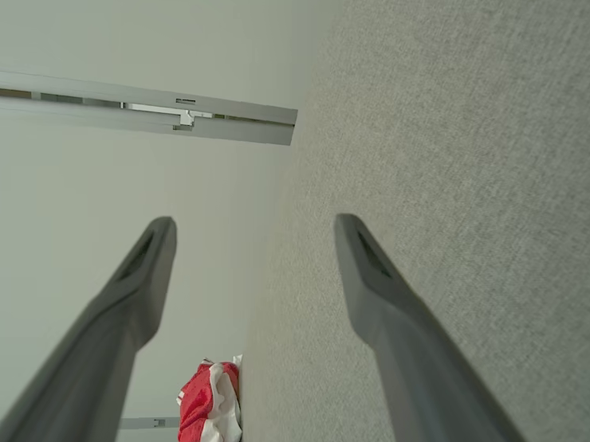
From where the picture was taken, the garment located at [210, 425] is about 22.5 in away.
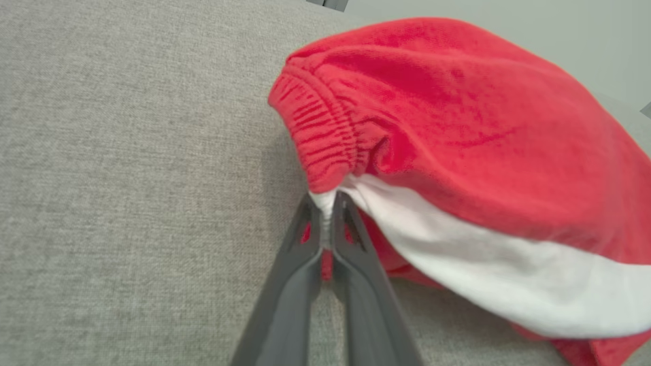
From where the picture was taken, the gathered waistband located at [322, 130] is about 3.9 in away.
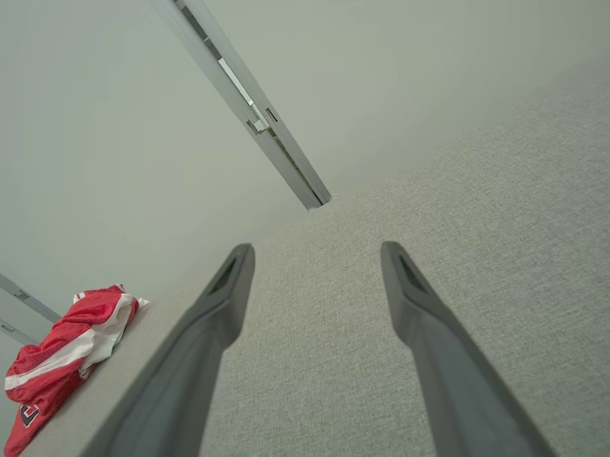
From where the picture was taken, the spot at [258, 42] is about 24.5 in away.
